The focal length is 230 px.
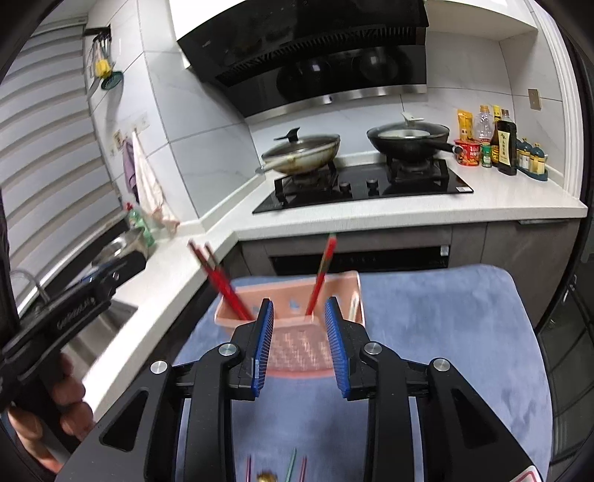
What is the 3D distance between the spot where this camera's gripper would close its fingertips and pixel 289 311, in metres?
0.205

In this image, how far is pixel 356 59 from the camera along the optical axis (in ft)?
2.179

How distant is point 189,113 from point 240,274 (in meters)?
0.654

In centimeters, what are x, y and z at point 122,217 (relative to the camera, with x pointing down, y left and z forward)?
(-15.4, 85.4, 86.9)

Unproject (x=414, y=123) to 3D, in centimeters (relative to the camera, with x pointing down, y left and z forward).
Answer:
(-44.2, -40.4, 64.4)

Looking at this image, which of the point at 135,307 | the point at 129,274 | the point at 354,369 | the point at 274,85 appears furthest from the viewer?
the point at 274,85

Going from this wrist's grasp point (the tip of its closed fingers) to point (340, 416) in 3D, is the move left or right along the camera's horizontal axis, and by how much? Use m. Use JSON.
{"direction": "right", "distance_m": 0.056}

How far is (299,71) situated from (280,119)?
1.032 ft

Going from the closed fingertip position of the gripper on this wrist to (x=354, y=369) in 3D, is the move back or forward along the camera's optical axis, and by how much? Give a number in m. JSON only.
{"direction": "back", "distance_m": 0.058}

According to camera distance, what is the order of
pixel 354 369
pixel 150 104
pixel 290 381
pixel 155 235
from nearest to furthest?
pixel 354 369
pixel 290 381
pixel 150 104
pixel 155 235

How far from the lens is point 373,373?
6.9 centimetres

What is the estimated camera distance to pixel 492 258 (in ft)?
1.781

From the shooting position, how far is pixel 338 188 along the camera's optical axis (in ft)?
2.623

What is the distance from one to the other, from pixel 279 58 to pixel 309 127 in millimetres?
406

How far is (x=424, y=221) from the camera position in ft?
1.796

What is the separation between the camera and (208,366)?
0.068 m

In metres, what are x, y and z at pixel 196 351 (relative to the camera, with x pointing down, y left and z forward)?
(0.215, 0.214, 0.414)

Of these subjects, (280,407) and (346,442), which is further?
(280,407)

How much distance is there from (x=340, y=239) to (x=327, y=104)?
28.27 inches

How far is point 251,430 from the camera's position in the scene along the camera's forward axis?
0.259 metres

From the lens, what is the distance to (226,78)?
2.456 feet

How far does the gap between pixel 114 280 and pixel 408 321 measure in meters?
0.405

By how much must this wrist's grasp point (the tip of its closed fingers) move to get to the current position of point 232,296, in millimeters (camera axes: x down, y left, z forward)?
(30, 95, 182)

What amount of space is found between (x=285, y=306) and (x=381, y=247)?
16.71 inches

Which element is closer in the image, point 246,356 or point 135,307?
point 246,356

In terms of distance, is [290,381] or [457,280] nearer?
[290,381]

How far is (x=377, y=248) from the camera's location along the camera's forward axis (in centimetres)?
65.0
